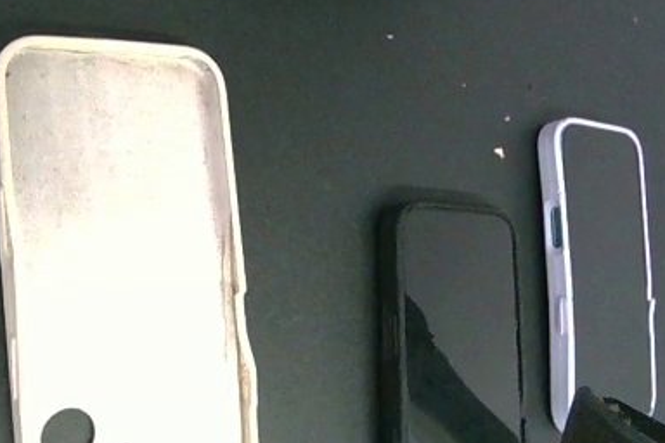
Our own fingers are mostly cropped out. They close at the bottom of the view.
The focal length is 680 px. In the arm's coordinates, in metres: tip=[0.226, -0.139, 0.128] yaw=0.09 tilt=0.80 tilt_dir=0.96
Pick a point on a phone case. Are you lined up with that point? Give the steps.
Phone case: pixel (115, 184)
Spot straight below the gripper: (29, 362)
Error right in the picture ≈ 0.025 m
Error up in the picture ≈ 0.053 m
Picture right, in the arm's axes = (cos(yaw), sin(yaw)) = (cos(0.09), sin(0.09)) = (0.996, 0.090)
Picture up, in the arm's axes = (-sin(yaw), cos(yaw)) = (-0.090, 0.996)
Move = error right · picture right + error up · picture up = 0.025 · (0.996, 0.090) + 0.053 · (-0.090, 0.996) = (0.020, 0.055) m
Goal = tip + move = (0.226, -0.139) + (0.020, 0.055) = (0.246, -0.084) m
Distance to move = √(0.020² + 0.055²) = 0.059 m
Lined up (within 0.02 m)? 0.059 ≥ 0.02, so no
